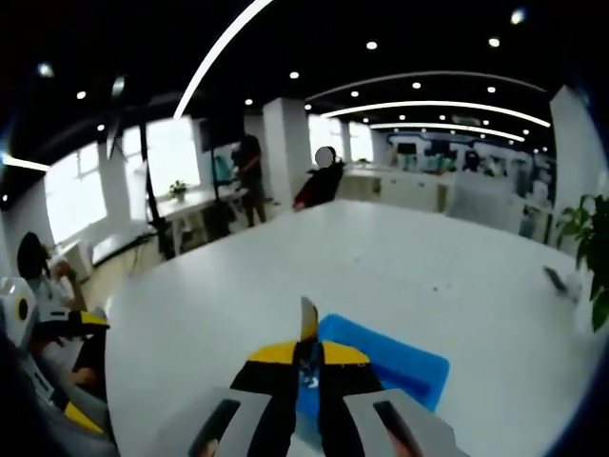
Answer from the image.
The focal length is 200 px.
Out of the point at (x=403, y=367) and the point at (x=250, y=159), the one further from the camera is the point at (x=250, y=159).
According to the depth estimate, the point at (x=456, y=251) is 0.456 metres from the camera.
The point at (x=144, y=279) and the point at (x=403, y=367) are 0.673 metres apart.
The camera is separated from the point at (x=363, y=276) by 0.417 metres.
